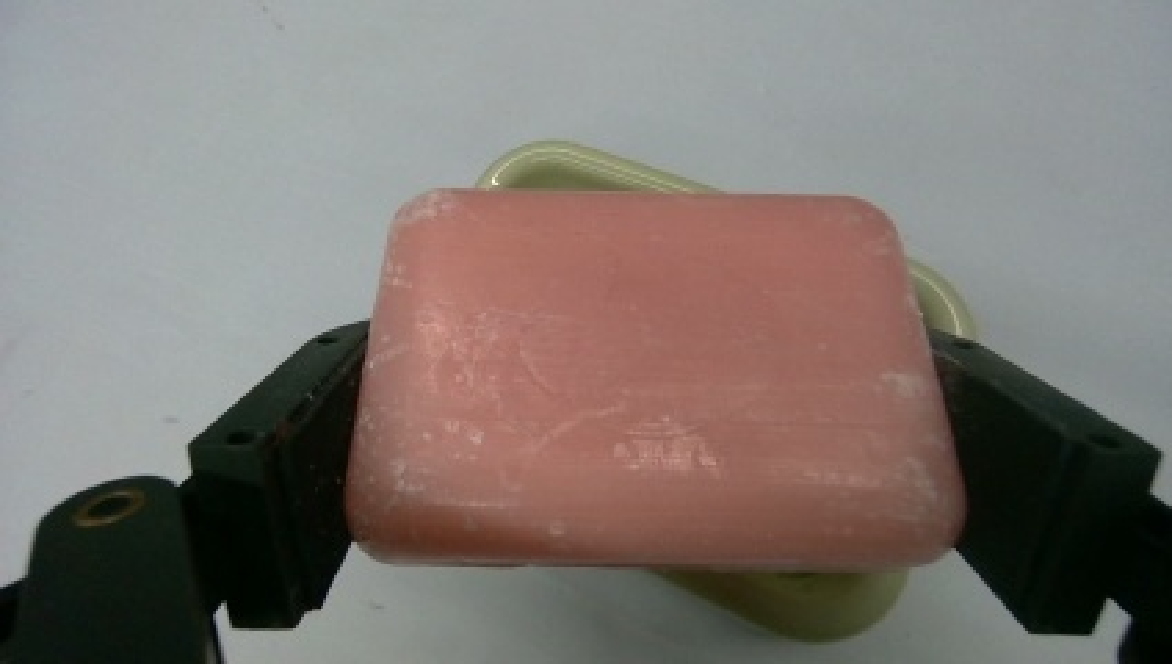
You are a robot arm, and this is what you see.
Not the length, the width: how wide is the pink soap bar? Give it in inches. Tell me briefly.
Maybe 1.9 in.
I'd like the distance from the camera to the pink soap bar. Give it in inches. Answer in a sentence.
That's 2.8 in.
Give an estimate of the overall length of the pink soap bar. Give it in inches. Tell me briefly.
About 2.8 in.
